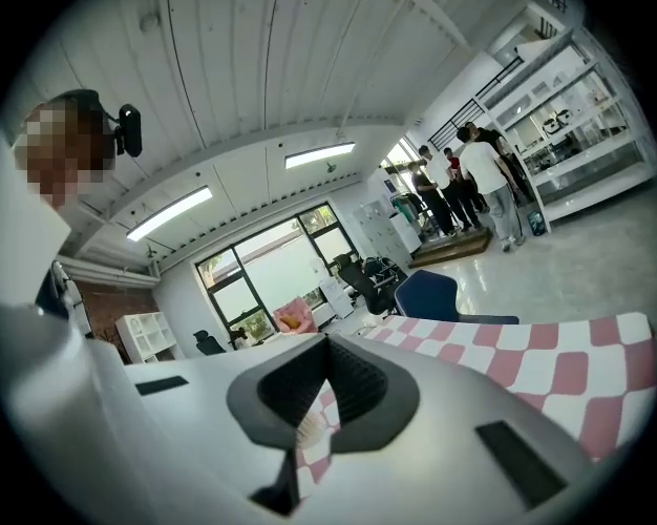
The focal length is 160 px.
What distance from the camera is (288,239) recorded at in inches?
144.03

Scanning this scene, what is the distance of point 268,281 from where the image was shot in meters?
3.40

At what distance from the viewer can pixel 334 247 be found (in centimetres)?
392.5

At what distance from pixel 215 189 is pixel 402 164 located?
5699mm

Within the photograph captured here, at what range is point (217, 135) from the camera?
1.22 metres

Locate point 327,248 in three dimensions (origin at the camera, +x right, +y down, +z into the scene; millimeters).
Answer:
(-13, -350, 3881)

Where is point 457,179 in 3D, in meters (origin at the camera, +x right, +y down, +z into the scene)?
(2.377, -1.522, 2.224)

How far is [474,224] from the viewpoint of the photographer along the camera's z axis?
2.34m

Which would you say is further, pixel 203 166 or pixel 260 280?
pixel 260 280

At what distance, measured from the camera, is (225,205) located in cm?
241.2

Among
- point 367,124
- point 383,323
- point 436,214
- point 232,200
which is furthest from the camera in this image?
point 436,214

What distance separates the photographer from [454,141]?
14.288 ft

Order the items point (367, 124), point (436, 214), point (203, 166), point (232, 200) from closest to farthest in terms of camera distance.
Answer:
point (203, 166), point (367, 124), point (232, 200), point (436, 214)

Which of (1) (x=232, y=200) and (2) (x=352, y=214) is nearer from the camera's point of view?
(1) (x=232, y=200)

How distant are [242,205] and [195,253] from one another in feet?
4.97

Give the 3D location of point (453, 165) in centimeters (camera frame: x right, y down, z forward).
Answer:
(254.2, -194.3, 237.7)

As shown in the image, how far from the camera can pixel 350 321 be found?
2872mm

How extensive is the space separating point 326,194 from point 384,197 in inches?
64.01

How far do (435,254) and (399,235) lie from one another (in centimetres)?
96.8

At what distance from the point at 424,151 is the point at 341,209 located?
226.0 cm

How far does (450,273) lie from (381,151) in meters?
3.05

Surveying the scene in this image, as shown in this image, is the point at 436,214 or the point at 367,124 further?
the point at 436,214

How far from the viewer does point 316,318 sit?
3.31 metres
